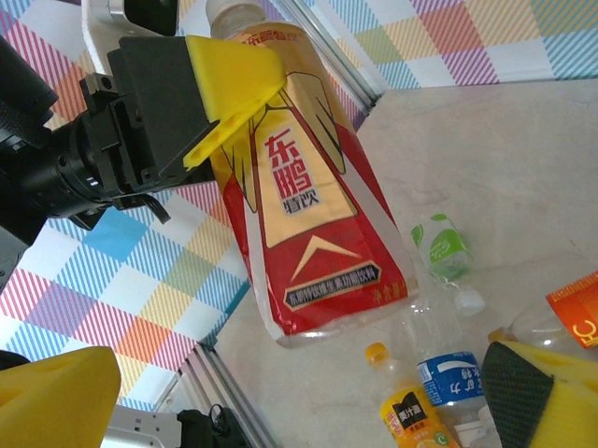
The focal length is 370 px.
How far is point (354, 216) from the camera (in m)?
0.141
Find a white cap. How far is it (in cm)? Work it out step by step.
Location: (470, 302)
Edges: (469, 289), (469, 315)
Size in the image = 315 - 289 = 26 px
Physical size ≈ 3.3 cm
Depth = focal length × physical size / size in the image = 370 × 3.3 / 26 = 47.0 cm
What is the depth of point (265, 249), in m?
0.149
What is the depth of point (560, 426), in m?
0.068
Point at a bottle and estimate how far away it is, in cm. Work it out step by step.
Location: (407, 413)
Edges: (380, 416), (424, 390)
Size in the image = √((424 - 380)² + (416 - 390)²) = 51 px
Physical size ≈ 5.8 cm
Depth = focal length × physical size / size in the image = 370 × 5.8 / 51 = 42.1 cm
